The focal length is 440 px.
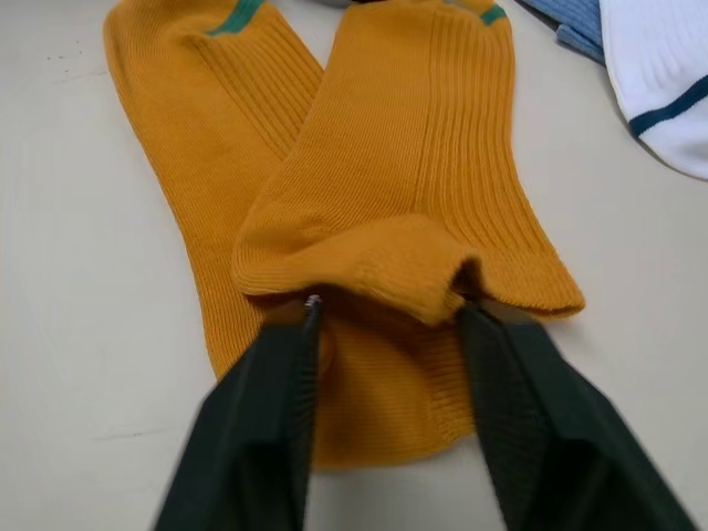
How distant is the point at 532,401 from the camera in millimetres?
62

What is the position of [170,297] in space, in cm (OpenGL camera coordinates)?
(-5.3, -0.9, -12.4)

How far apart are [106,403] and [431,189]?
0.365ft

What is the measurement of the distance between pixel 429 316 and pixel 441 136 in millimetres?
88

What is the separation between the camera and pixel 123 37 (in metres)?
0.175

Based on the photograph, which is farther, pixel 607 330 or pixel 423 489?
pixel 607 330

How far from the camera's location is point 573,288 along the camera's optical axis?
12.3 cm

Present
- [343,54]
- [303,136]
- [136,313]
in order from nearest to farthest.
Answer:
[136,313], [303,136], [343,54]

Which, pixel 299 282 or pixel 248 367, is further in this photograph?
pixel 299 282

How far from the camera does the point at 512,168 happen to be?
0.509ft

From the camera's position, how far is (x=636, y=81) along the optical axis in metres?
0.182

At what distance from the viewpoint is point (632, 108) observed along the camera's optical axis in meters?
0.179

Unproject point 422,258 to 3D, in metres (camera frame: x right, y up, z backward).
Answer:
(0.015, 0.001, -0.097)

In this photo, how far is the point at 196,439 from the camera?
6.1cm

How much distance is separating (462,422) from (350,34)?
0.168 m

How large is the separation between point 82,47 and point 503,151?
183 millimetres

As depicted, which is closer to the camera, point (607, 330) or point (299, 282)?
point (299, 282)

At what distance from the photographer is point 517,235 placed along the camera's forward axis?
0.436ft

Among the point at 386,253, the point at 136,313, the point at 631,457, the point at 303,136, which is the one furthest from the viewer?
the point at 303,136

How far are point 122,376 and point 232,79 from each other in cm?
11.8

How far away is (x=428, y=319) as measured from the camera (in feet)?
0.302

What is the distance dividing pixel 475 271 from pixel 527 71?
13.4 cm

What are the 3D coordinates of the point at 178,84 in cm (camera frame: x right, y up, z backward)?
(-6.6, 6.8, -16.2)
